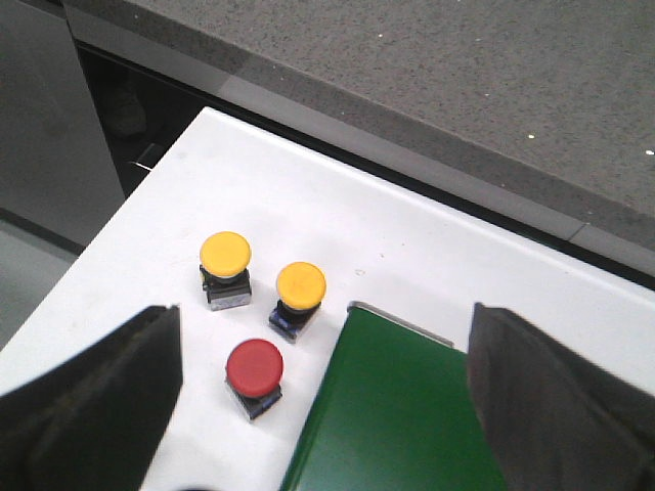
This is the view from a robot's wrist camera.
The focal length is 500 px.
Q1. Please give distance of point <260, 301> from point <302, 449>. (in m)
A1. 0.147

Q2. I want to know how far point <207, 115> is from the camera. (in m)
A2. 0.551

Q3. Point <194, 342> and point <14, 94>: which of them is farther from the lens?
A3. point <14, 94>

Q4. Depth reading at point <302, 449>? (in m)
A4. 0.321

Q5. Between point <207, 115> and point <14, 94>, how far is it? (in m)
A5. 0.353

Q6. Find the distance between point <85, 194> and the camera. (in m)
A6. 0.895

